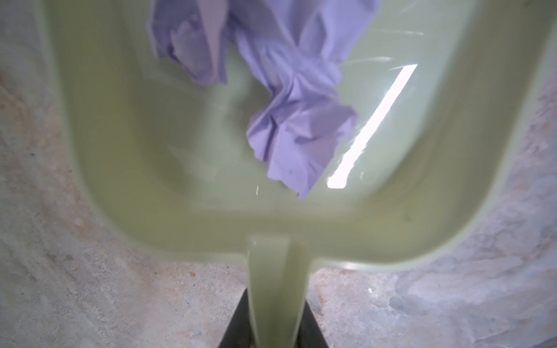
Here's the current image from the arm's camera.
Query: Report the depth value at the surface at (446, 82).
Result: 7 centimetres
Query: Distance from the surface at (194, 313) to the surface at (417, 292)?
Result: 14 centimetres
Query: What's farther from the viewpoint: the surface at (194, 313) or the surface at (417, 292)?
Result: The surface at (194, 313)
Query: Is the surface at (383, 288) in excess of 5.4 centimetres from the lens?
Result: Yep
